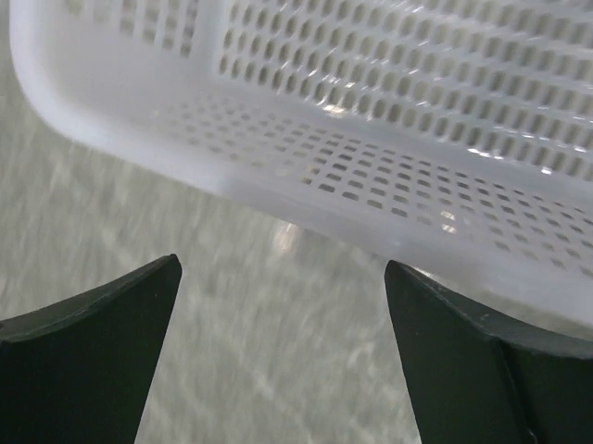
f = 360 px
1. Next: depth of pixel (176, 429) minus depth of pixel (537, 170).
12.0 cm
2. Pixel (238, 368) or pixel (33, 342), which one's closer?
Pixel (33, 342)
3. In terms of depth, which comes first from the camera: pixel (262, 52) or pixel (441, 413)?
Pixel (441, 413)
